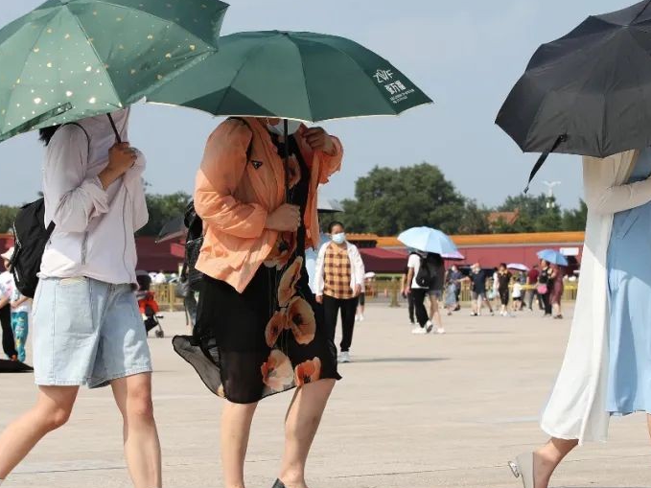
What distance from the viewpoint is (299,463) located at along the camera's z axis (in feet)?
22.4

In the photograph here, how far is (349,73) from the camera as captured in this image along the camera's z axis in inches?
259

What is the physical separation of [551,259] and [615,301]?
35880 millimetres

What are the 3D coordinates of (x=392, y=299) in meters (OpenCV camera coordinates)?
(2.50, 2.07, 57.86)

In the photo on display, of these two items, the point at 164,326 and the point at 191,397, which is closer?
the point at 191,397

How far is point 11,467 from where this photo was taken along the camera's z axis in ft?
19.9

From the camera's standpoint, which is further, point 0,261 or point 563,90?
point 0,261

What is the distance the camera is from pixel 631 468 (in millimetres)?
8327

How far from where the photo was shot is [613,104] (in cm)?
642

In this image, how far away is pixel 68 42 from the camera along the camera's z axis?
5.66 m

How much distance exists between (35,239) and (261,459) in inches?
124

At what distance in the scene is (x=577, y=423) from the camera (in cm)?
662

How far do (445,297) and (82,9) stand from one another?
4661cm

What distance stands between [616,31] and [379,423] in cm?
503

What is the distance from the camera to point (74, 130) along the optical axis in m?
5.93

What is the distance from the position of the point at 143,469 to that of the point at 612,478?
9.77 ft

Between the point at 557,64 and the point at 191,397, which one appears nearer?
the point at 557,64

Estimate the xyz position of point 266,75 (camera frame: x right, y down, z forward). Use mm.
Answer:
(-248, -703, 6470)

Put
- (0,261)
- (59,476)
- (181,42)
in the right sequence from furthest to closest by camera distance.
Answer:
(0,261), (59,476), (181,42)

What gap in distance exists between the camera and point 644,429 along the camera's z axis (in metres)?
10.5

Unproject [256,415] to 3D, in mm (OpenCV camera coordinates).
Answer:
(-525, 1306, 11824)

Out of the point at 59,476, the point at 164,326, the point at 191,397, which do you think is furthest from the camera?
the point at 164,326

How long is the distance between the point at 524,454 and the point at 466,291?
186 feet
